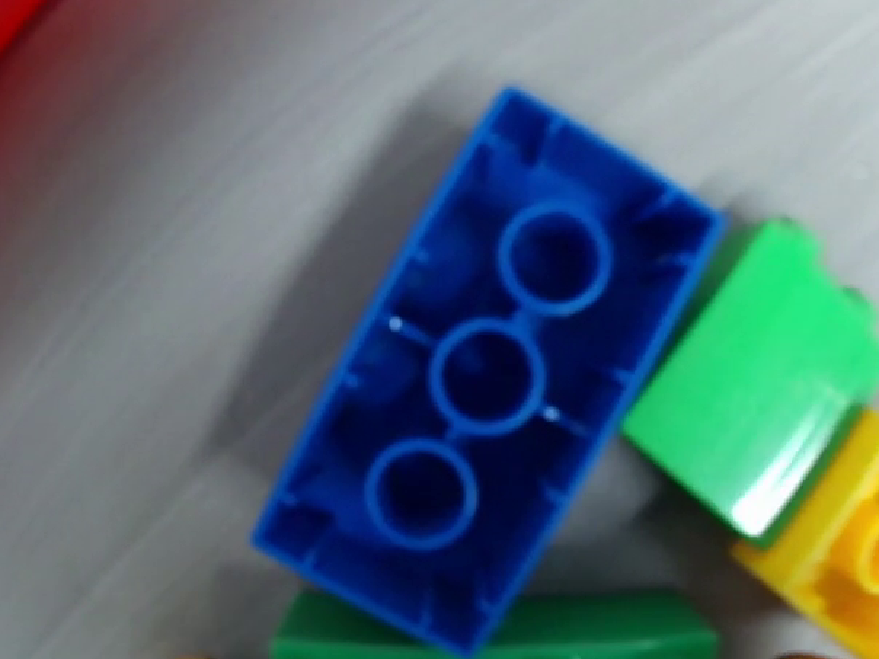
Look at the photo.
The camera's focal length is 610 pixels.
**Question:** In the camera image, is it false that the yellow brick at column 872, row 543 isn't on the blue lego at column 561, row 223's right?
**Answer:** Yes

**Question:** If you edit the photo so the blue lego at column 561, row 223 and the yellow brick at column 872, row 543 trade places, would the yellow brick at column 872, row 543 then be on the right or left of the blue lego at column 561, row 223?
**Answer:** Left

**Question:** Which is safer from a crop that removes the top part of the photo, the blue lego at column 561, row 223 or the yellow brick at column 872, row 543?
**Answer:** The yellow brick

